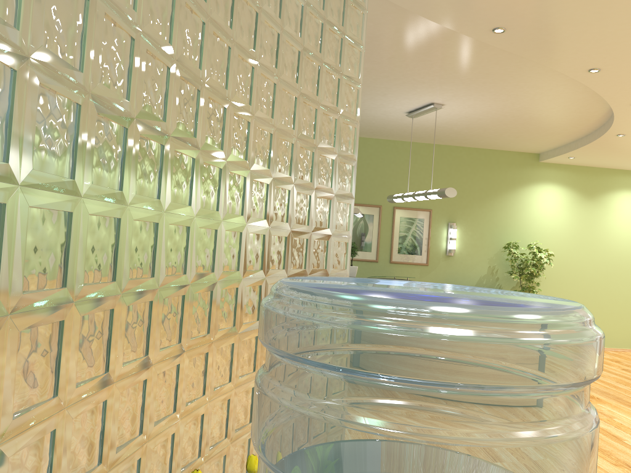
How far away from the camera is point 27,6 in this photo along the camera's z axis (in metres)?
0.83

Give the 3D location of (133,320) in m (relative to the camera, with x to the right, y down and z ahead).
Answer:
(-0.44, 0.20, 1.31)

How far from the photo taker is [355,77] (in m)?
2.82

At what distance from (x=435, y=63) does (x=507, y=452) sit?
571cm

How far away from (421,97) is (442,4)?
2966 mm

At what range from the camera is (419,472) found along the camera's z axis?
0.36 meters

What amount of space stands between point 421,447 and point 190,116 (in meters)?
1.35

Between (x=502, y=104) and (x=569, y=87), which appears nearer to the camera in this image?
(x=569, y=87)

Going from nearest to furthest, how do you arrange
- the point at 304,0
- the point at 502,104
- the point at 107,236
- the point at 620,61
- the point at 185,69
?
the point at 107,236 < the point at 185,69 < the point at 304,0 < the point at 620,61 < the point at 502,104

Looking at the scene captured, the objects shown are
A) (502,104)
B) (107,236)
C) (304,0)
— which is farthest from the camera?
(502,104)

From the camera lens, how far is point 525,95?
6.50m

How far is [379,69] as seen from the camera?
5945 millimetres

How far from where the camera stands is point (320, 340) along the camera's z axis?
40 centimetres

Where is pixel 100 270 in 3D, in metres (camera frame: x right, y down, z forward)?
(-0.45, 0.07, 1.14)

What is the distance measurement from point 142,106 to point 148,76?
88mm

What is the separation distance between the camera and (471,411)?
0.37 meters

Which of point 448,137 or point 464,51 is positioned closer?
point 464,51

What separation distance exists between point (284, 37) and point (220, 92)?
61cm

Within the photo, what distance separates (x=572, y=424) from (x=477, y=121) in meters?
7.98

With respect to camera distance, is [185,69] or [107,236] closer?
[107,236]

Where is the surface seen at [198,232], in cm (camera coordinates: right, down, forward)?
(-36, -1, 166)

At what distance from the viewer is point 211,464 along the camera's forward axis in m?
1.85

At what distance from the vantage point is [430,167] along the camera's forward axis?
970 cm
